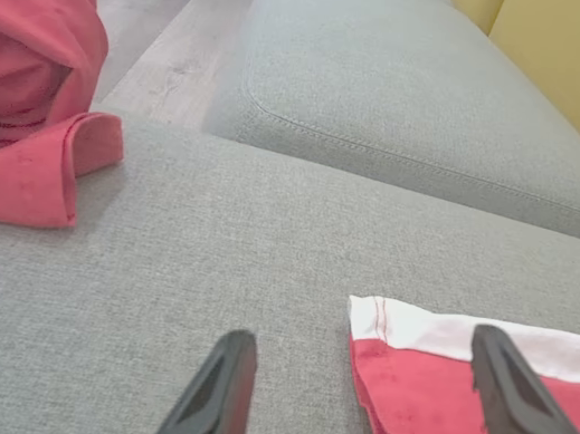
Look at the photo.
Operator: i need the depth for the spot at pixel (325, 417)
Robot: It's roughly 8.2 in from the lens.
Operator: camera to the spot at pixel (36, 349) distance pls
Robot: Its depth is about 8.2 in.
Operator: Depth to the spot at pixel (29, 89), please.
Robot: Close to 10.9 in.
